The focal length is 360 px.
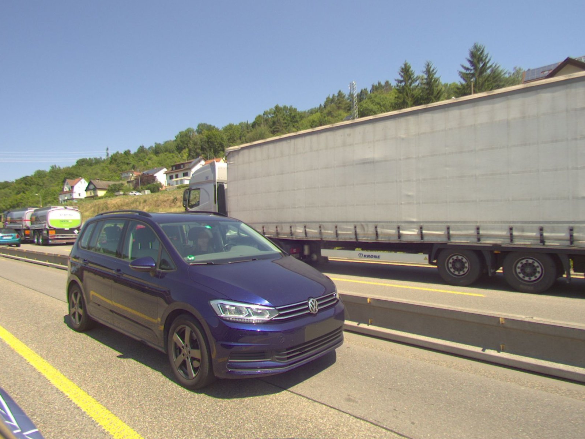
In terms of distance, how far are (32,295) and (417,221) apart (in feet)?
28.5

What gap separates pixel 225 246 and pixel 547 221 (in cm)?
595

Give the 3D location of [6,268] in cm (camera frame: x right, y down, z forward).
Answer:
(-1037, 173, 1318)

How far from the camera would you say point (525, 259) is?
7.41m

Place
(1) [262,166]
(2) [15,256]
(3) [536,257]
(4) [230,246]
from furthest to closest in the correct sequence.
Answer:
(2) [15,256], (1) [262,166], (3) [536,257], (4) [230,246]

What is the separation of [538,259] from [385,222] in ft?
10.4

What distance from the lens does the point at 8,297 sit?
7.71 m

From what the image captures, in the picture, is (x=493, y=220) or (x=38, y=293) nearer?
(x=493, y=220)

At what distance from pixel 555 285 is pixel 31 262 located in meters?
17.3

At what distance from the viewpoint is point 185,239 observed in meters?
6.07

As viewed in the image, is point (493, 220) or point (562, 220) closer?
point (562, 220)

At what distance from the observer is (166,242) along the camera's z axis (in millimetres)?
5752

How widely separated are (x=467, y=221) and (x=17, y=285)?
430 inches

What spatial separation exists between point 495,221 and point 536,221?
691mm

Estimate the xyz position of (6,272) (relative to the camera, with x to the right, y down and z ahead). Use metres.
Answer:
(-9.47, 1.70, 12.00)

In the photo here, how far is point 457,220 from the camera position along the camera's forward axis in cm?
787

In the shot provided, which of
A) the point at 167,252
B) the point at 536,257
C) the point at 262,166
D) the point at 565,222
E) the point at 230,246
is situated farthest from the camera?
the point at 262,166

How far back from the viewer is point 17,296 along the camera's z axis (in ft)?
25.4

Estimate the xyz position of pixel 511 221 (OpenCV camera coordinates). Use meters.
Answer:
(4.32, 0.04, 7.23)

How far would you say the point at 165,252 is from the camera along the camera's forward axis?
18.6ft

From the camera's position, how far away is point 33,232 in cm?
3065

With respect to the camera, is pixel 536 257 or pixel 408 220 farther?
pixel 408 220

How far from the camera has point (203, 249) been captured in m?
4.95
